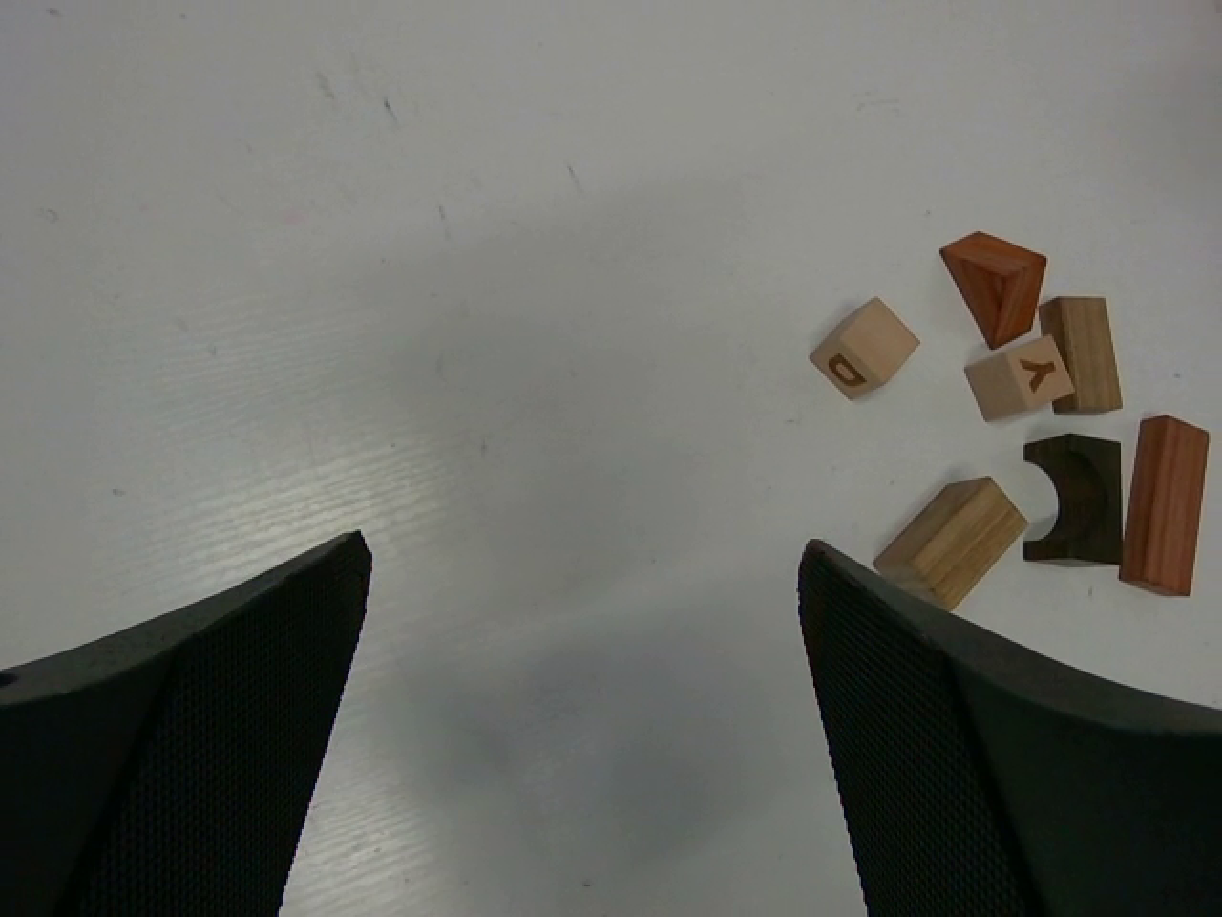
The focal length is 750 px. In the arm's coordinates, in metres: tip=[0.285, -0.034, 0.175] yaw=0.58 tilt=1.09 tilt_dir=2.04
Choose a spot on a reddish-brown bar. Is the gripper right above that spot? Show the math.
Reddish-brown bar: at (1173, 447)
Spot straight below the gripper: (515, 581)
Error right in the picture ≈ 0.334 m
Error up in the picture ≈ 0.073 m
Picture right, in the arm's axes = (cos(yaw), sin(yaw)) = (cos(0.58), sin(0.58)) = (0.836, 0.548)
Picture up, in the arm's axes = (-sin(yaw), cos(yaw)) = (-0.548, 0.836)
Move = error right × picture right + error up × picture up = 0.334 × (0.836, 0.548) + 0.073 × (-0.548, 0.836) = (0.239, 0.244) m
Target = tip + move = (0.285, -0.034) + (0.239, 0.244) = (0.524, 0.210) m
Distance to move = √(0.239² + 0.244²) = 0.342 m
Lined up (within 0.02 m)? 0.342 ≥ 0.02, so no
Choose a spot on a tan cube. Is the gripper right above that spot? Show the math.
Tan cube: at (867, 348)
Spot straight below the gripper: (515, 581)
Error right in the picture ≈ 0.149 m
Error up in the picture ≈ 0.104 m
Picture right, in the arm's axes = (cos(yaw), sin(yaw)) = (cos(0.58), sin(0.58)) = (0.836, 0.548)
Picture up, in the arm's axes = (-sin(yaw), cos(yaw)) = (-0.548, 0.836)
Move = error right × picture right + error up × picture up = 0.149 × (0.836, 0.548) + 0.104 × (-0.548, 0.836) = (0.068, 0.169) m
Target = tip + move = (0.285, -0.034) + (0.068, 0.169) = (0.353, 0.135) m
Distance to move = √(0.068² + 0.169²) = 0.182 m
Lined up (within 0.02 m)? 0.182 ≥ 0.02, so no
